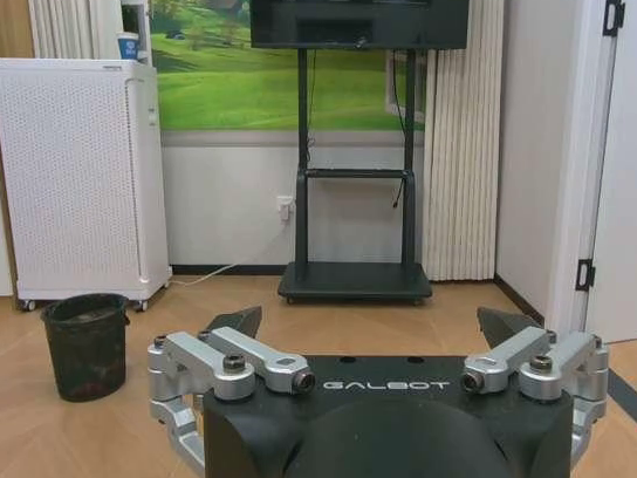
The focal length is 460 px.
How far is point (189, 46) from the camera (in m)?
2.23
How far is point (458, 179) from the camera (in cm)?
225.3
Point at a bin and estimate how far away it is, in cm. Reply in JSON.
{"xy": [87, 345], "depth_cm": 130.3}
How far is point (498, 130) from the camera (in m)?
2.22
